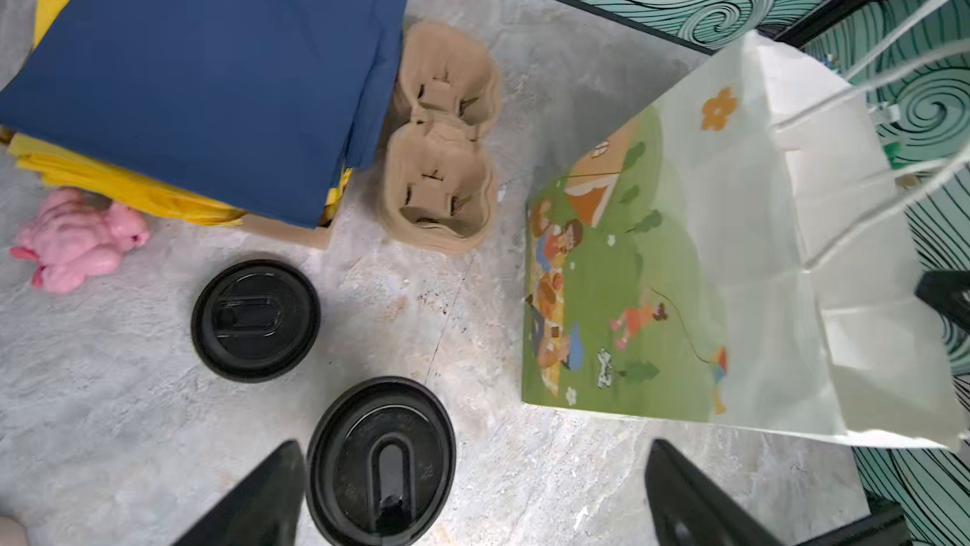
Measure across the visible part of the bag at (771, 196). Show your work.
True span ≈ 21.8 cm
Opposite edges: (742, 426), (791, 47)
Span in pixels = √((791 - 742)² + (426 - 47)²) = 382 px
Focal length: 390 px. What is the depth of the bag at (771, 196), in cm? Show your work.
Depth = focal length · true span / span in pixels = 390 · 21.8 / 382 = 22.3 cm
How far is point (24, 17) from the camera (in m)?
0.32
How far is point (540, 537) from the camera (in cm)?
36.3
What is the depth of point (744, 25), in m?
0.72
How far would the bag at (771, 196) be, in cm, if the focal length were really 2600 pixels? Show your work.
Depth = focal length · true span / span in pixels = 2600 · 21.8 / 382 = 148.4 cm
